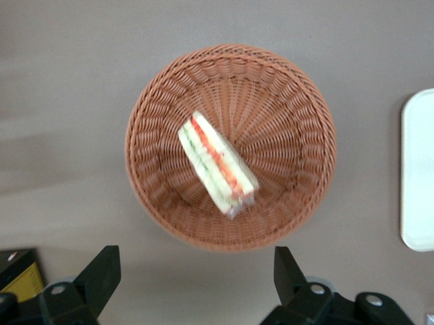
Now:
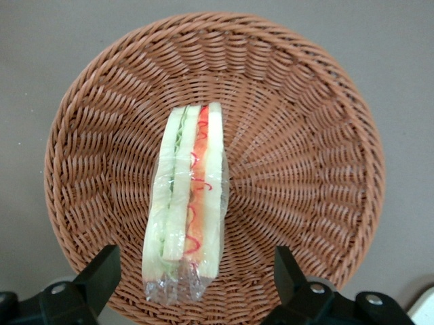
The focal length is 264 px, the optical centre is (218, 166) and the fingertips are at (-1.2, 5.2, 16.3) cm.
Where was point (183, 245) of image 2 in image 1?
[229, 187]
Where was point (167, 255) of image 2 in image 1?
[226, 196]
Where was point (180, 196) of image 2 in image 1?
[212, 168]
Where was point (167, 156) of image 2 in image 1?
[193, 156]
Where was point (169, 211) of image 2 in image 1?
[213, 177]
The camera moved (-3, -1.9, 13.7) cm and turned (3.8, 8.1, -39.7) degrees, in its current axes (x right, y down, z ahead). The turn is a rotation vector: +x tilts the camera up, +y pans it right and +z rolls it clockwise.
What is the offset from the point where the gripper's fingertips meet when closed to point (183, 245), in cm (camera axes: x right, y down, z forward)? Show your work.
Same point in image 1: (229, 187)
Lens distortion: small
With the camera's turn undone = (229, 187) rotated by (-3.8, -8.1, 39.7) degrees = (172, 193)
Shift in y = 193 − 245 = -52 px
Pixels from centre = 193 − 166 = 27 px
Depth = (focal length × move down − pixels from centre × move ahead) / shift = (264 × (-1.9) − 27 × 13.7) / (-52) = (-501.6 − 369.9) / (-52) = -871.5 / (-52) = 16.8 cm
Right of the camera = (x − centre x) × depth / focal length = (183 − 218) × 16.8 / 264 = -2.2 cm
Down from the camera = (y − centre y) × depth / focal length = (245 − 166) × 16.8 / 264 = 5.0 cm
Offset = (right, down, depth) − fingertips = (-2.2, 5.0, 16.8) − (-1.2, 5.2, 16.3) = (-1.0, -0.2, 0.5) cm
Would the fingertips close on that exact spot? yes
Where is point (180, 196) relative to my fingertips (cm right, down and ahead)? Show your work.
Same point in image 1: (212, 168)
Lens distortion: small
With the camera's turn undone = (212, 168) rotated by (-3.8, -8.1, 39.7) degrees = (171, 167)
Shift in y = 167 − 196 = -29 px
Pixels from centre = 167 − 166 = 1 px
Depth = (focal length × move down − pixels from centre × move ahead) / shift = (264 × (-1.9) − 1 × 13.7) / (-29) = (-501.6 − 13.7) / (-29) = -515.3 / (-29) = 17.8 cm
Right of the camera = (x − centre x) × depth / focal length = (180 − 218) × 17.8 / 264 = -2.6 cm
Down from the camera = (y − centre y) × depth / focal length = (196 − 166) × 17.8 / 264 = 2.0 cm
Offset = (right, down, depth) − fingertips = (-2.6, 2.0, 17.8) − (-1.2, 5.2, 16.3) = (-1.4, -3.2, 1.5) cm
Would the fingertips close on that exact spot? no
